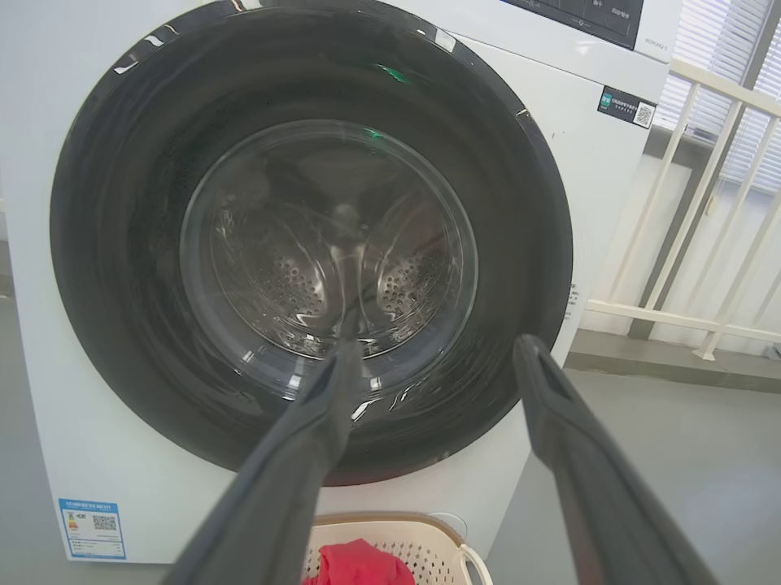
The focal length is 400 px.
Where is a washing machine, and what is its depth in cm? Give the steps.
Pixel: (311, 171)
Edge pixels: (15, 281), (592, 281)
Size in pixels = 592 - 15 = 577 px
Real size ≈ 60.5 cm
Depth = focal length · real size / size in pixels = 400 · 60.5 / 577 = 41.9 cm
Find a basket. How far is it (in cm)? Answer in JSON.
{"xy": [412, 537], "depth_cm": 56.5}
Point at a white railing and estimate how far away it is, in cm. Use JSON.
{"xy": [719, 323], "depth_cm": 178.7}
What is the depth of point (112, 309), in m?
0.36
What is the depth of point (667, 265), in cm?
167.2
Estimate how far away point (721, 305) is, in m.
1.82
